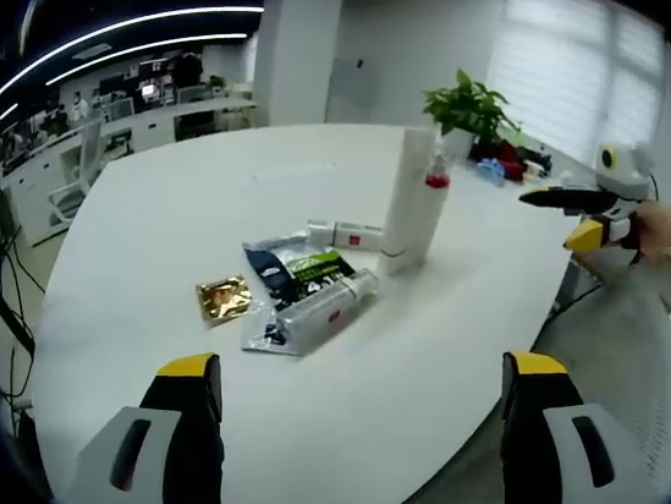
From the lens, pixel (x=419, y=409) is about 19.5 cm away.
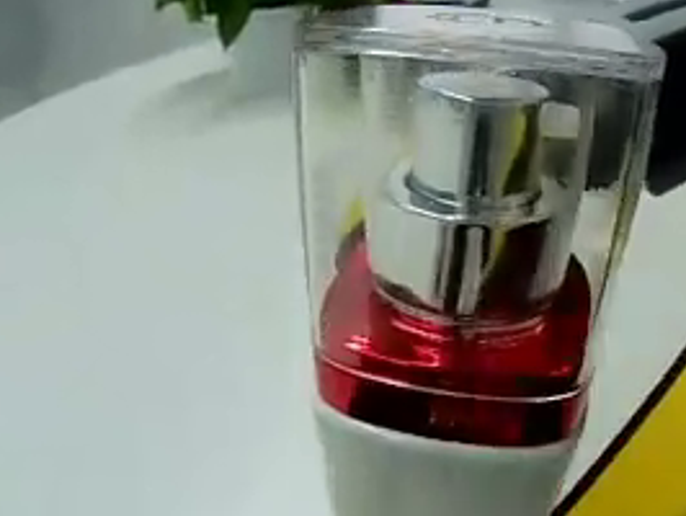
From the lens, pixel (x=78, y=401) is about 24.1 cm away.
